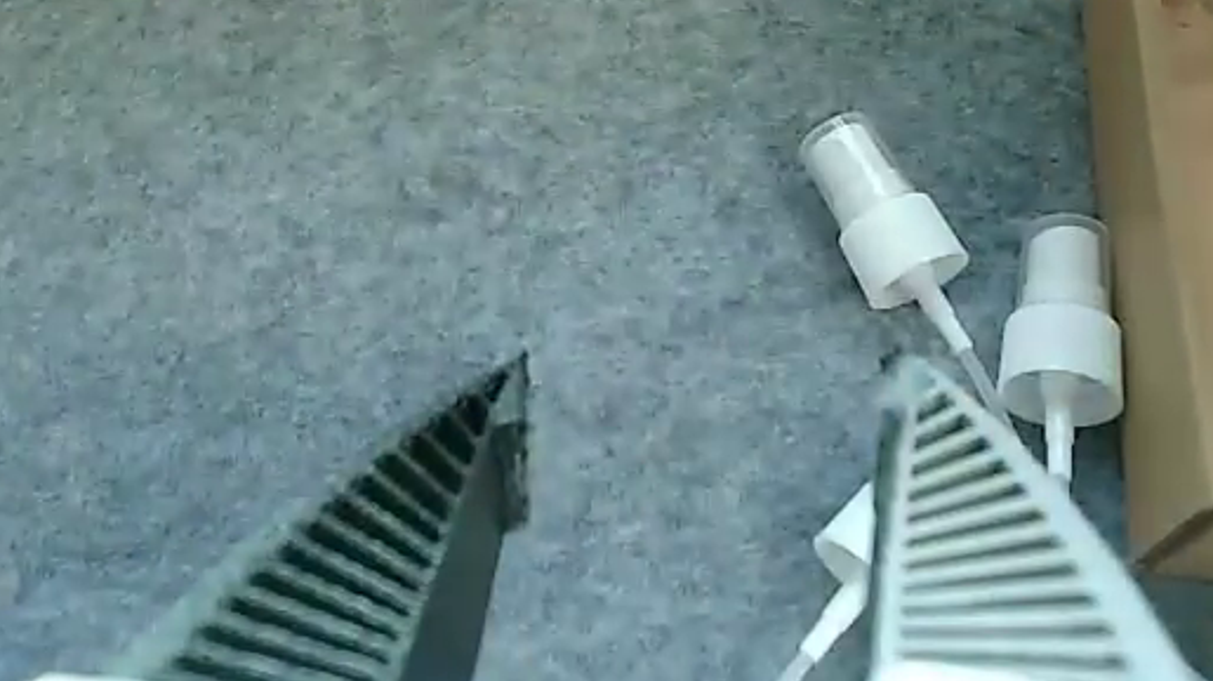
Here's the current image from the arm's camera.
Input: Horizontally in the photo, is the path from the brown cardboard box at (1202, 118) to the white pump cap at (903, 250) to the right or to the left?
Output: Left.
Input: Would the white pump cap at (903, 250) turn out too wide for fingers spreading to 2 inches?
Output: Nope.
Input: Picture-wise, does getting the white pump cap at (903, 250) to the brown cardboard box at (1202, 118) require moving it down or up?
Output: Up.
